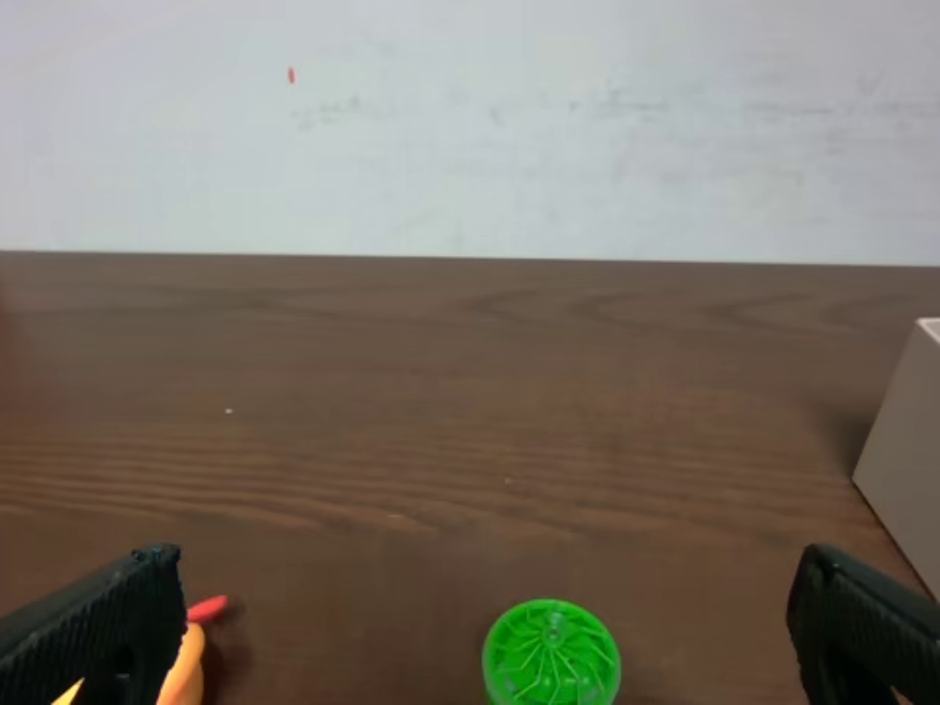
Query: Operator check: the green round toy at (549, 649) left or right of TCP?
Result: Right.
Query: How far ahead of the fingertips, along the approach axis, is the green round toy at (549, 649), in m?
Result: 0.093 metres.
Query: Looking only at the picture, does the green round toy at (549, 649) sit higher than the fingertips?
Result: No.
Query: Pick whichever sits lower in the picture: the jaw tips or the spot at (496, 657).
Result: The spot at (496, 657).
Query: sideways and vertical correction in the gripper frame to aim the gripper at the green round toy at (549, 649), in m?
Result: Right: 0.027 metres; down: 0.130 metres.
